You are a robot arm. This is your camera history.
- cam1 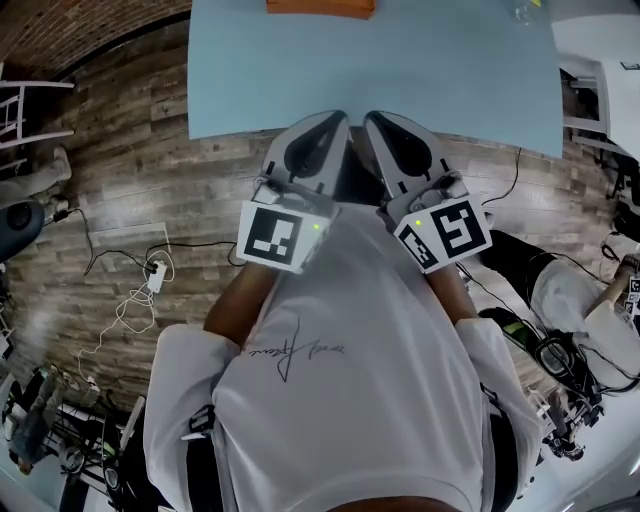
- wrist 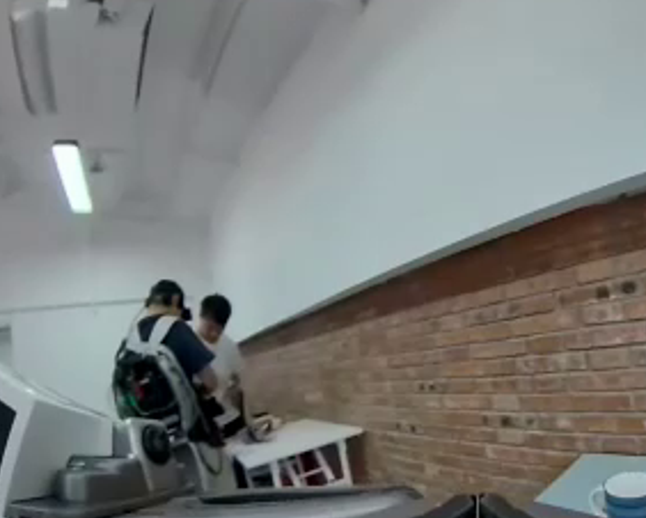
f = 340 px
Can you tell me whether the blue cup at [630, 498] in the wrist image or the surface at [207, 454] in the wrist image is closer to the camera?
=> the blue cup at [630, 498] in the wrist image
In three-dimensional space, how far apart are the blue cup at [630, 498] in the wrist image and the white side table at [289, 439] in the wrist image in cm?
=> 174 cm
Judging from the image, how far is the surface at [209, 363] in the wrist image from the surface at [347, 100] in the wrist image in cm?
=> 131 cm
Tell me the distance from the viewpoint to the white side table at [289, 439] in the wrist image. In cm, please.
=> 174 cm
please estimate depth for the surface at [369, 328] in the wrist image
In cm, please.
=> 159 cm
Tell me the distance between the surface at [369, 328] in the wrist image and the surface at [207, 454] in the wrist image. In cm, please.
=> 90 cm
